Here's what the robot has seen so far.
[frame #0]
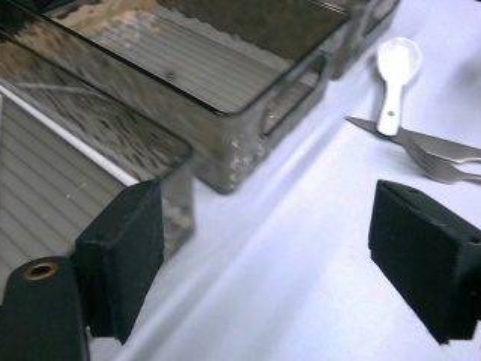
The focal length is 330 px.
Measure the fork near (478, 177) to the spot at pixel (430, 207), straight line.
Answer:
~222 mm
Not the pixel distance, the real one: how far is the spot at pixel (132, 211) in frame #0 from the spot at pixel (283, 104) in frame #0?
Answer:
~169 mm
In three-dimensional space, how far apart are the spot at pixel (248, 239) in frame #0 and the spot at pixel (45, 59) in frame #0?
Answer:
~171 mm
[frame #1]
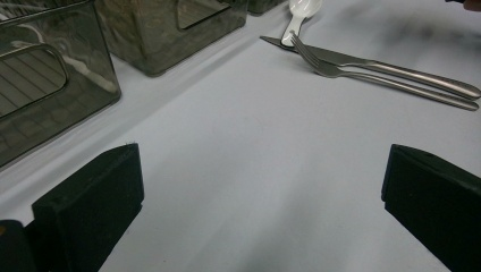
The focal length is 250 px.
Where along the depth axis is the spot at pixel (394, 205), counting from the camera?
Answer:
~81 mm
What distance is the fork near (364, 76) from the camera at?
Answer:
~249 mm
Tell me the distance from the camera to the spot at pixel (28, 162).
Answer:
~159 mm
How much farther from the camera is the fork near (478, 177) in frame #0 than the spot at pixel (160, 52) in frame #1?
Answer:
44 mm
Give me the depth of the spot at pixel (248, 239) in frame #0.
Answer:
~217 mm
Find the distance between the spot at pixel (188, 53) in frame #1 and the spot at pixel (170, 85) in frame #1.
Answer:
~43 mm
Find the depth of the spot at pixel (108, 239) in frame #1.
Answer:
~67 mm
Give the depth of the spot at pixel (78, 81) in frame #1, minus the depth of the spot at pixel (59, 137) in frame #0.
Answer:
-92 mm
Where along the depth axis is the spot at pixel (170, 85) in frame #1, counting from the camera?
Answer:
~219 mm
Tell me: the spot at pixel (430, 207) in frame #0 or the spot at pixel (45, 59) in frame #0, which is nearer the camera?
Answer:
the spot at pixel (430, 207) in frame #0
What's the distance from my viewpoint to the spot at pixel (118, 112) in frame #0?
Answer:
~183 mm
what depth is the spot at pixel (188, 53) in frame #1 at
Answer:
~240 mm
